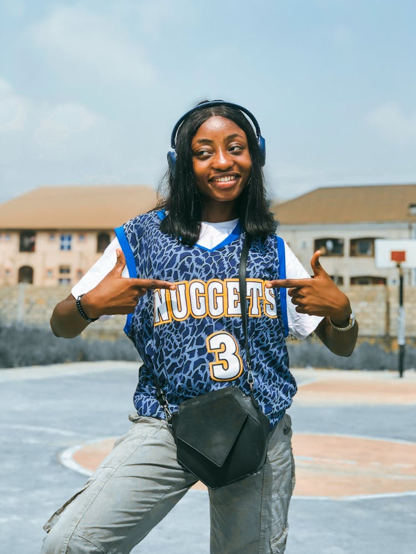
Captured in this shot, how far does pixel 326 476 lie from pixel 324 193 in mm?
52173

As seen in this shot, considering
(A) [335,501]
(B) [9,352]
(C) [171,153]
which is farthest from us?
(B) [9,352]

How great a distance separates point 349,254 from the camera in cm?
5422

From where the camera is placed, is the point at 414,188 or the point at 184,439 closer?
the point at 184,439

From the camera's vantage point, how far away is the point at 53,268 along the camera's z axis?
6325 cm

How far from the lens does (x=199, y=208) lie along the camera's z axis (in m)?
2.93

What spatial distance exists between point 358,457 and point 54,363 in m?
12.4

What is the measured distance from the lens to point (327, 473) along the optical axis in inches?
265

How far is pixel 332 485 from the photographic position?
6.29 m

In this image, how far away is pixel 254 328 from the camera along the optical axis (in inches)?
105

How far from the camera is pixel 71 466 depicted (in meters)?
6.77

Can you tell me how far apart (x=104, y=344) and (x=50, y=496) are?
14.8 meters

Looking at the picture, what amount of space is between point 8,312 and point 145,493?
28.6 metres

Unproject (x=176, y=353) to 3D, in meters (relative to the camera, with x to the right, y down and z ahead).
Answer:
(-0.11, 0.25, 2.61)

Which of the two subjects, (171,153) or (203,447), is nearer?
(203,447)

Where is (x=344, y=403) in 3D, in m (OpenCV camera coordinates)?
(2.01, 1.87, 11.63)

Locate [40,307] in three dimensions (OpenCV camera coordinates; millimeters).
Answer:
(-6323, 1160, 29656)

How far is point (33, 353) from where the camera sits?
18000mm

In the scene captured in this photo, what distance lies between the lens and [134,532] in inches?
96.1

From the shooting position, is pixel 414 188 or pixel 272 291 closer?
pixel 272 291

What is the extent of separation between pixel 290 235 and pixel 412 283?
33.3 ft

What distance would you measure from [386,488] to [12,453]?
3427 mm

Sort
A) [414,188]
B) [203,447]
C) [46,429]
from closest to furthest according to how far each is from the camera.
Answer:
1. [203,447]
2. [46,429]
3. [414,188]
